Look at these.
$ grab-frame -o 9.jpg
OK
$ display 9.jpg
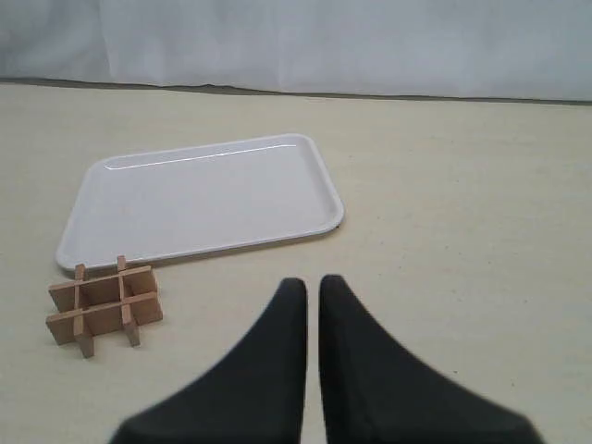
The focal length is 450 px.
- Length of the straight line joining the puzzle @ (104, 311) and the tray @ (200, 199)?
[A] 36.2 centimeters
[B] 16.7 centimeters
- [B] 16.7 centimeters
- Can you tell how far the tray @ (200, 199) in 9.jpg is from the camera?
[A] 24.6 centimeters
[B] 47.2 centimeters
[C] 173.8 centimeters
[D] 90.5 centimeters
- [B] 47.2 centimeters
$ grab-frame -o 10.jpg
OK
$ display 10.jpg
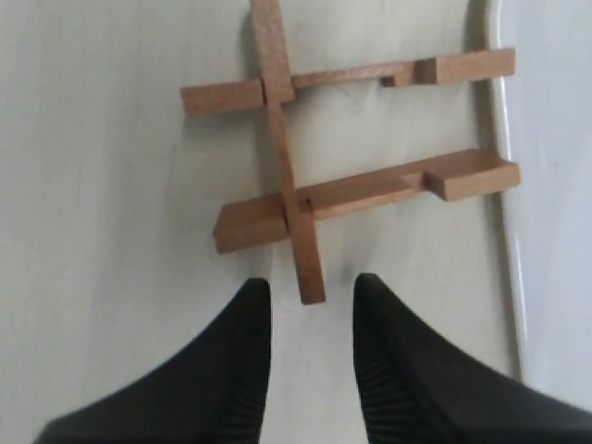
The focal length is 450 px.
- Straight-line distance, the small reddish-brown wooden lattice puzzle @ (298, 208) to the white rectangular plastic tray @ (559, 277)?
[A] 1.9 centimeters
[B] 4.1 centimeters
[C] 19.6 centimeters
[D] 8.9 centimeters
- [D] 8.9 centimeters
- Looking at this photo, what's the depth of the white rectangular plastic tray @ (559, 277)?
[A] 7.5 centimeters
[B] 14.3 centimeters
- [B] 14.3 centimeters
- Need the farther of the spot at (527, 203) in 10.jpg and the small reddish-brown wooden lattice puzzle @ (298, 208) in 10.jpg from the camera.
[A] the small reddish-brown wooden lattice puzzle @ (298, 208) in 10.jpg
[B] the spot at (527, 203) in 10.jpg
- [B] the spot at (527, 203) in 10.jpg
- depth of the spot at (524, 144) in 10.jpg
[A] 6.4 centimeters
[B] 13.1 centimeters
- [B] 13.1 centimeters
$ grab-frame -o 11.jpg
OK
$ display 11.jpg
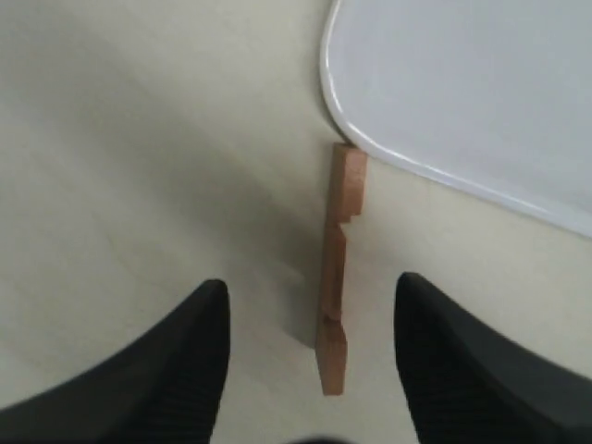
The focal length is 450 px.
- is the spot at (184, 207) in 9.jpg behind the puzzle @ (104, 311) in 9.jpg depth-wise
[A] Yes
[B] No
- [A] Yes
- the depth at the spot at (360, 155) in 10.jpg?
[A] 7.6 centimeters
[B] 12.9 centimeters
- [B] 12.9 centimeters
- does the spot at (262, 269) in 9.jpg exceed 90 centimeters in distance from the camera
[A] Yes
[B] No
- [B] No
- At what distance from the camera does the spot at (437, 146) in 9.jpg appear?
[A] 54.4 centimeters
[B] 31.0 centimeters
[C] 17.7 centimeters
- [A] 54.4 centimeters
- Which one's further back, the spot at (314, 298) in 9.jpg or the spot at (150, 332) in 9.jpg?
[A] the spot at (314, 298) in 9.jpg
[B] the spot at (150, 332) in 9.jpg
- [B] the spot at (150, 332) in 9.jpg
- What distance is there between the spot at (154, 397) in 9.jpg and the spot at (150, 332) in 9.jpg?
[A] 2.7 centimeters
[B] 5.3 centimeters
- [B] 5.3 centimeters
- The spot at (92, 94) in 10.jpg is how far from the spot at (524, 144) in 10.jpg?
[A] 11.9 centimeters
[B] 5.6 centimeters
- [A] 11.9 centimeters
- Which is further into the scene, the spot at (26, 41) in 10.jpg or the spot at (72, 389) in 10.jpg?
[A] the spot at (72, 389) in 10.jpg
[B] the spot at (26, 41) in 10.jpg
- [A] the spot at (72, 389) in 10.jpg
